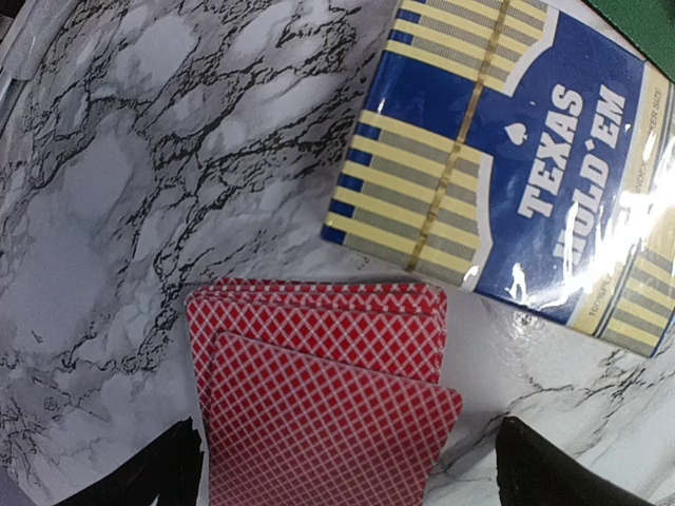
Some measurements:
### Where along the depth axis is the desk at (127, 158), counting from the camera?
8.9 cm

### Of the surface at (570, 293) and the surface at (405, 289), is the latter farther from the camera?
yes

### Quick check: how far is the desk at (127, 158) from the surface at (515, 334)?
12.1 cm

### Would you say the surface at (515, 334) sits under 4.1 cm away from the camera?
no

